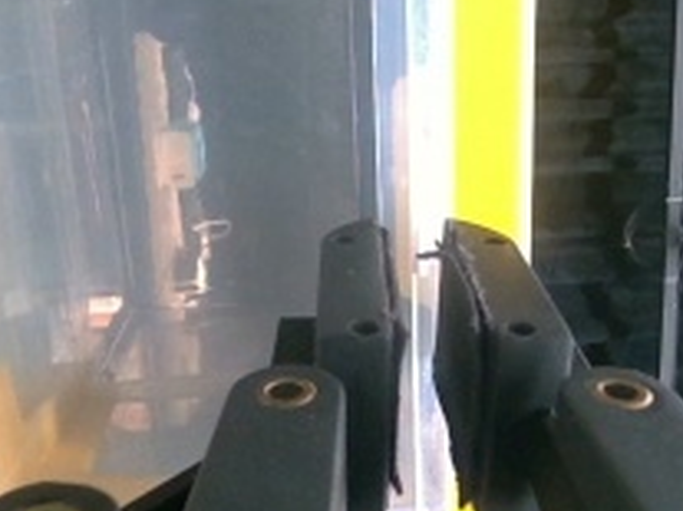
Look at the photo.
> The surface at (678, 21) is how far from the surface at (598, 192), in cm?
53.4
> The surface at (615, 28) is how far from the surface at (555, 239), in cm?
64.0
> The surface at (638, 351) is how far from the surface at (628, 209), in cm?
45.4
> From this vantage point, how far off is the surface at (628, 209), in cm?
214.7
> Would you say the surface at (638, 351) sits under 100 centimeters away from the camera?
No.
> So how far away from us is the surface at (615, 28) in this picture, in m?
2.084
